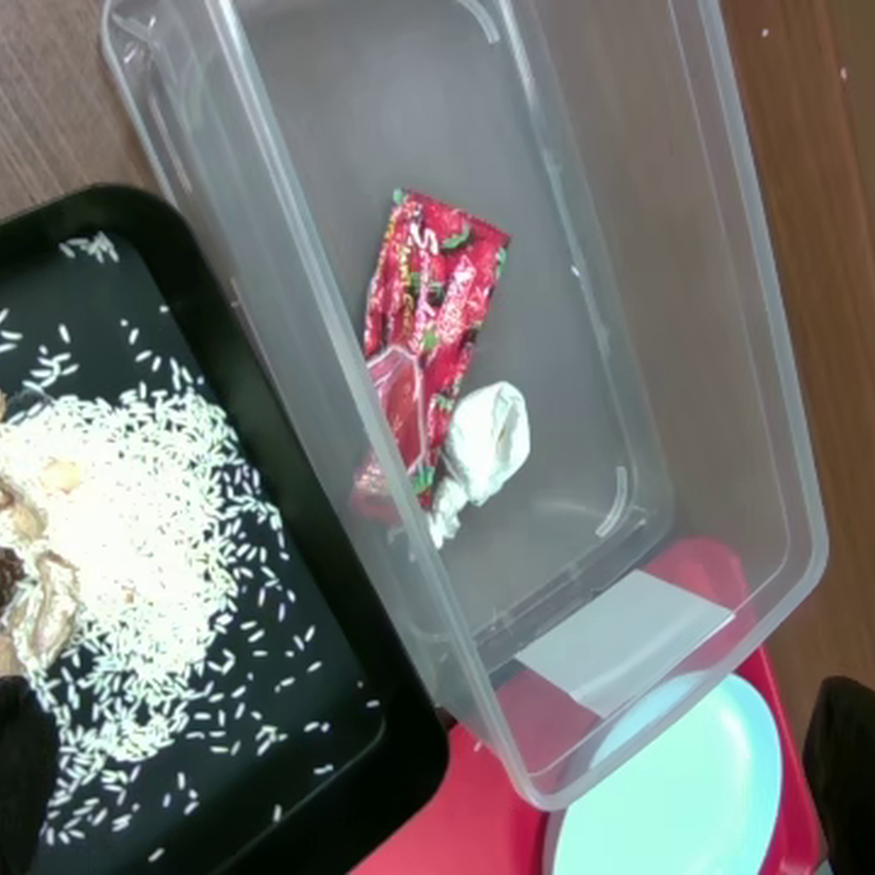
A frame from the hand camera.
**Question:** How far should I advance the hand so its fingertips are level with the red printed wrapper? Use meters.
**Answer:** 0.264

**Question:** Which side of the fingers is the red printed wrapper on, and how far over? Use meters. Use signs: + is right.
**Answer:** 0.005

